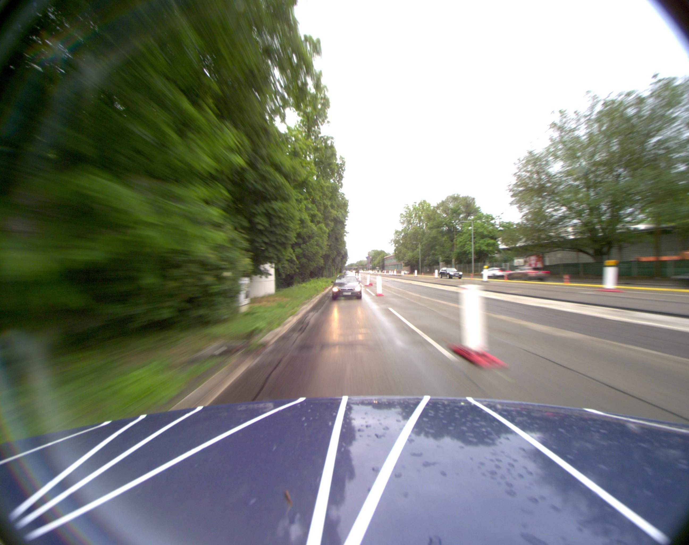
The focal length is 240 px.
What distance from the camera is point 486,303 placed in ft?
40.1

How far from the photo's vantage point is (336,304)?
1286 cm

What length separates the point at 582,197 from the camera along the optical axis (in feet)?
71.9

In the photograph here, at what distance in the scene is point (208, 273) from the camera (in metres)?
6.15

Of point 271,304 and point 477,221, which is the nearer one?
point 271,304

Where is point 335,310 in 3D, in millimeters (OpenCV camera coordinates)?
(-485, 1604, 11018)

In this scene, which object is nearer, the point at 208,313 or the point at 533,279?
the point at 208,313

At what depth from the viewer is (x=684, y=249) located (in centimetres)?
2715

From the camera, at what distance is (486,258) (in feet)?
161

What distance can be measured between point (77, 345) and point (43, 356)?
1.86 feet

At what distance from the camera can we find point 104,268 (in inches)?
156

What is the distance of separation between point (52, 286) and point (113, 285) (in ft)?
2.77

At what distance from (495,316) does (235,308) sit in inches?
362

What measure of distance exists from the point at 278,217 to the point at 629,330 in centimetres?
1180

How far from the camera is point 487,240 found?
148 ft

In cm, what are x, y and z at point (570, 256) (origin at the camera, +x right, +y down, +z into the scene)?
(3813, -310, 4115)

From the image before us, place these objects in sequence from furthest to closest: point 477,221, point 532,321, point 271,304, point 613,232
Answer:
1. point 477,221
2. point 613,232
3. point 271,304
4. point 532,321

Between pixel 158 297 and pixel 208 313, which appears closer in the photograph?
pixel 158 297

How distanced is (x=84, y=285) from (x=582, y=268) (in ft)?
130

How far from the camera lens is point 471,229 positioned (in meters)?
48.7

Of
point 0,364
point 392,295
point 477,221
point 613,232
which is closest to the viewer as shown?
point 0,364

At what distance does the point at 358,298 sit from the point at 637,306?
11.8 metres

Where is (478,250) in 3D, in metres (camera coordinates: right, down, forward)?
(25.00, -4.76, 45.66)
